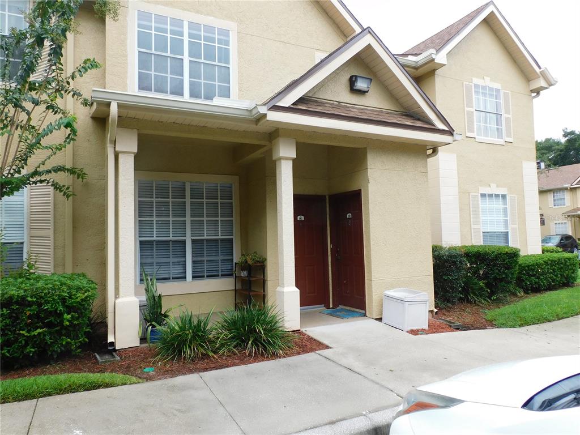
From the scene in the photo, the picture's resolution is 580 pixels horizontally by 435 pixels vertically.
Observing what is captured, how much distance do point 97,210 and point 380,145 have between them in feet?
17.8

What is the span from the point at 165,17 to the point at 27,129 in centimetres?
351

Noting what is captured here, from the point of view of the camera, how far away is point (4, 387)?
439 centimetres

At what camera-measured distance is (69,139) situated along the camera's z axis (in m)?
6.13

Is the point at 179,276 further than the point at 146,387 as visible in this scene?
Yes

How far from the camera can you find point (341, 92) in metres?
7.70

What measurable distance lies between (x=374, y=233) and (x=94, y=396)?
5.31 meters

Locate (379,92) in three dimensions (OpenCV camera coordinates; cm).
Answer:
(181, -253, 817)

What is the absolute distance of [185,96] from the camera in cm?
787

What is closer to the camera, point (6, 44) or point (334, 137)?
point (6, 44)

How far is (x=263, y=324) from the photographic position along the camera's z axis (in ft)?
20.2

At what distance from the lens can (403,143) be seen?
823 centimetres

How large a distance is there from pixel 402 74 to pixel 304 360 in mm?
5586

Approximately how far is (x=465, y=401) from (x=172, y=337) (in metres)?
4.23

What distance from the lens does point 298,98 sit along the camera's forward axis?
22.8 ft

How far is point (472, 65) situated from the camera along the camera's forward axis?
39.5ft

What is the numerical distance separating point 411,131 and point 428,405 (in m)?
6.00

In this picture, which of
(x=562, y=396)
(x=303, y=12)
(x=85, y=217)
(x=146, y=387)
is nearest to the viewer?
(x=562, y=396)

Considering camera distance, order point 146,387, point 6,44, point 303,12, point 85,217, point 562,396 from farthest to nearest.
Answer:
point 303,12
point 85,217
point 6,44
point 146,387
point 562,396

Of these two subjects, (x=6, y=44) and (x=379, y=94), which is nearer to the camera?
(x=6, y=44)

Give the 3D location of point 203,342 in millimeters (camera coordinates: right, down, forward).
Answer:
(-1244, 1795, 5801)

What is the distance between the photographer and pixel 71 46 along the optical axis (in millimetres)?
7168

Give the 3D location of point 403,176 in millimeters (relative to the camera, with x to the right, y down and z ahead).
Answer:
(2302, -833, 8219)
